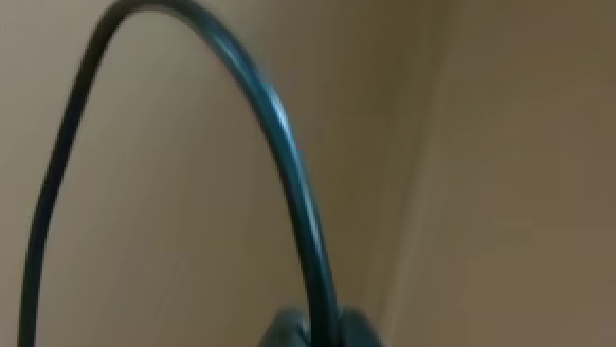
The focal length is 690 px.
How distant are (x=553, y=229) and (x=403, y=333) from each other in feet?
0.664

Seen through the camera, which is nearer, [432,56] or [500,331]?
[500,331]

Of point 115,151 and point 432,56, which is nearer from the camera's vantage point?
point 115,151

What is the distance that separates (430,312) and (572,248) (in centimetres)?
16.7

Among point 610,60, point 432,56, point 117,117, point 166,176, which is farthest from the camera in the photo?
point 432,56

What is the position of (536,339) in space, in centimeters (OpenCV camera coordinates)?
(17.9, 12.8, 54.9)

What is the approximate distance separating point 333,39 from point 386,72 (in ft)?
0.225

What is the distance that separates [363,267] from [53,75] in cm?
36.1

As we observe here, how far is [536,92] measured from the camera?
0.536 m

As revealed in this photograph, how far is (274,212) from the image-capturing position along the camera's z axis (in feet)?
2.077

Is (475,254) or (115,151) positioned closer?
(115,151)

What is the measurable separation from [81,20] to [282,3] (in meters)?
0.156

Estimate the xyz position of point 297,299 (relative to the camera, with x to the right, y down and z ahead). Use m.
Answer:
(-0.010, 0.122, 0.696)

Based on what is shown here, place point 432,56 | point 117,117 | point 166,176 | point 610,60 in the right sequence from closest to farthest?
point 610,60
point 117,117
point 166,176
point 432,56

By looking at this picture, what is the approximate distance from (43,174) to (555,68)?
39.5 centimetres

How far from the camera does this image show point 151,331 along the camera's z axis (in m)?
0.630

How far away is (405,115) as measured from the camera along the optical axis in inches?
25.42

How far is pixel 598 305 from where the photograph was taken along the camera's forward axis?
0.501 m

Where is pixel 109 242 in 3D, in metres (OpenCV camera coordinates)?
(-0.160, 0.054, 0.569)

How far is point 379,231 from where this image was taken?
69.3 centimetres

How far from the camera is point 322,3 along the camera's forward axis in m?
0.558

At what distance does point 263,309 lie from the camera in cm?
68.2

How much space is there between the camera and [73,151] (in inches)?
20.37
